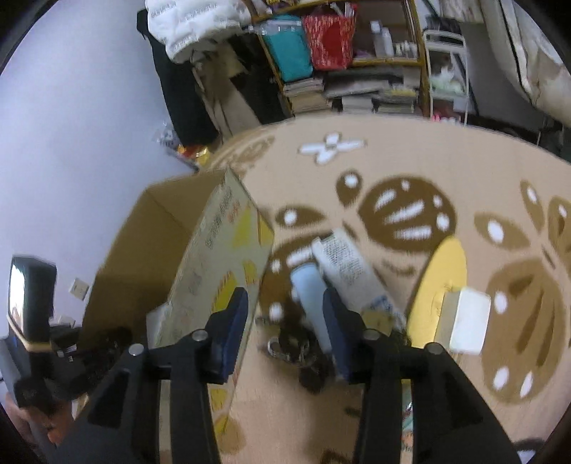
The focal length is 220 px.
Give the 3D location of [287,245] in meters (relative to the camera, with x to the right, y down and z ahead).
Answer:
(0.003, 0.010, 0.253)

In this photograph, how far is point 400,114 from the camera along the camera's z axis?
841 mm

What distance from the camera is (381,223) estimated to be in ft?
0.75

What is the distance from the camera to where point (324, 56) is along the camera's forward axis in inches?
26.08

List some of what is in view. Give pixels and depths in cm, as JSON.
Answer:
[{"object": "carpet", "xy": [410, 168], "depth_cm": 25.6}, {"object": "tube", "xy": [310, 292], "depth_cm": 19.2}]

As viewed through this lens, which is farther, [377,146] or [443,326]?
[377,146]

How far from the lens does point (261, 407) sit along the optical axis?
0.527ft

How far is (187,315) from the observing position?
0.13 m

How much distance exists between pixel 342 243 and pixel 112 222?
3.653 feet

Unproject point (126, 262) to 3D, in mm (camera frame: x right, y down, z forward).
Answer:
(-189, 31, 210)

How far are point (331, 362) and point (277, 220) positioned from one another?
0.18 meters

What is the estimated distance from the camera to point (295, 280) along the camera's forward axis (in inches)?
8.03

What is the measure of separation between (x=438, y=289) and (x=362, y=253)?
8.8cm

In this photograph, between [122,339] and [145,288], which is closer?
[122,339]

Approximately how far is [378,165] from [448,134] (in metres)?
0.18

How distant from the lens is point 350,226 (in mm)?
238

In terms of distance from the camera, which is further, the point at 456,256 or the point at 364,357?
the point at 456,256

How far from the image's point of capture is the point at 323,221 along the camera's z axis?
0.25 metres
